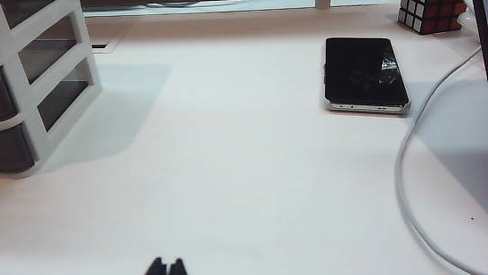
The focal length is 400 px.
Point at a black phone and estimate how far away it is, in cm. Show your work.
Location: (366, 71)
Endpoints: (324, 76), (401, 76)
Span in the image = 401 - 324 = 77 px
True span: about 7.7 cm
Distance from the camera = focal length * true span / span in the image = 400 * 7.7 / 77 = 40.0 cm
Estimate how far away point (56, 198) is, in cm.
32.6
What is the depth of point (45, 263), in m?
0.27
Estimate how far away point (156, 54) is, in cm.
55.4
